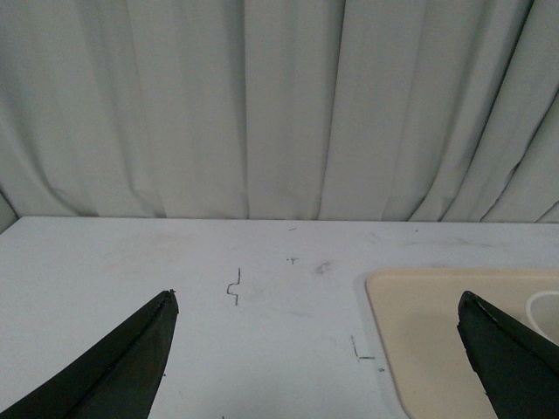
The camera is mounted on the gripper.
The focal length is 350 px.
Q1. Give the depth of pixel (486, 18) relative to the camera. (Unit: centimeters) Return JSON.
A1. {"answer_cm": 41.5}

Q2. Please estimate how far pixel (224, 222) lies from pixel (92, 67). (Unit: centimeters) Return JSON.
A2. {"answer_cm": 29.6}

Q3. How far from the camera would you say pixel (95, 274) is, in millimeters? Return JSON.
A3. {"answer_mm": 483}

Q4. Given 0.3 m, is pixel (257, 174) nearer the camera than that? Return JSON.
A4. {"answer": false}

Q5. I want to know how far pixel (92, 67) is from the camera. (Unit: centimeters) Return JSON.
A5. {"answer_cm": 44.5}

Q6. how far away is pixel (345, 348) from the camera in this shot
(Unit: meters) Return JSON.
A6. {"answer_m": 0.382}

